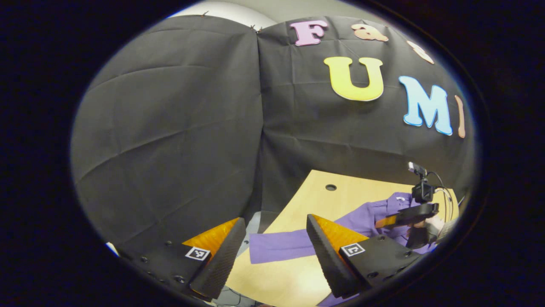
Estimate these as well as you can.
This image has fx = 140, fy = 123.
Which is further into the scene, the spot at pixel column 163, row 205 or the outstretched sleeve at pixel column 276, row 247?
The spot at pixel column 163, row 205.
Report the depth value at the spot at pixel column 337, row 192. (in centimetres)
Roughly 60 cm.
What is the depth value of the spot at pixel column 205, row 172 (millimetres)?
Roughly 690 mm.
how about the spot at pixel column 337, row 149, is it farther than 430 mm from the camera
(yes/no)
Yes.
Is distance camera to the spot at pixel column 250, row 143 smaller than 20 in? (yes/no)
No.
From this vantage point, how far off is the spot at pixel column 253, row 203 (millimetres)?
Roughly 1084 mm.
